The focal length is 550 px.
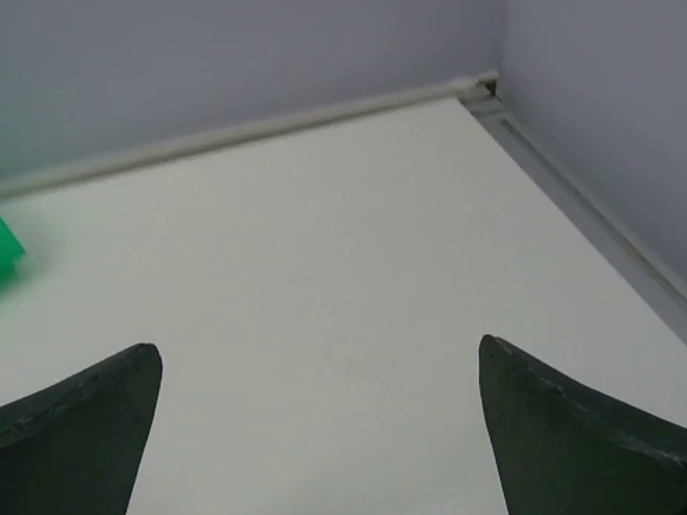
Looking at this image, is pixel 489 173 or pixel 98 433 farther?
pixel 489 173

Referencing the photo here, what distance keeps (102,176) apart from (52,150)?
57 mm

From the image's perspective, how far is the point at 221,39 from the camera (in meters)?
0.52

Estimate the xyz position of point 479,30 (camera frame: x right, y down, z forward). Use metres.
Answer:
(0.144, -0.241, 0.596)

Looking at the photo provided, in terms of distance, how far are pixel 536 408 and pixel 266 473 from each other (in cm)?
23.0

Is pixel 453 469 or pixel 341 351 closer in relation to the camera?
pixel 453 469

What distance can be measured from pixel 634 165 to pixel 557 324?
0.17 m

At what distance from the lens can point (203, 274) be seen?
1.380 ft

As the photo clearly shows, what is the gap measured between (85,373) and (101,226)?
1.285 feet

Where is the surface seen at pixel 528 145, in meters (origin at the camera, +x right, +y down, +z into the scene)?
(0.177, -0.107, 0.534)

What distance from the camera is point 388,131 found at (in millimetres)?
546

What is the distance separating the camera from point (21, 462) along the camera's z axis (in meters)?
0.08

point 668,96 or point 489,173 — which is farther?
point 489,173

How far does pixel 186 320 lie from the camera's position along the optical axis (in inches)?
15.24

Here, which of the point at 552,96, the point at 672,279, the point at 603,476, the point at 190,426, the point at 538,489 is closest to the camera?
the point at 603,476

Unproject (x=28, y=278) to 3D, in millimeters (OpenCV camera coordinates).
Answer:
(-250, 17, 432)

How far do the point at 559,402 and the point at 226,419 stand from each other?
0.27 meters

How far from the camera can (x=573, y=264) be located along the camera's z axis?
39.9 centimetres

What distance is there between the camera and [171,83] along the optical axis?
532mm

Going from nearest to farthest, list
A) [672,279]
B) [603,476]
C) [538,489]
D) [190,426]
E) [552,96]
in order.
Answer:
[603,476]
[538,489]
[190,426]
[672,279]
[552,96]

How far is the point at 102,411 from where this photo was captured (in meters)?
0.11

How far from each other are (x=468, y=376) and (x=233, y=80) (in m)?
0.37

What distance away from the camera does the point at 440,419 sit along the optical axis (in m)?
0.32
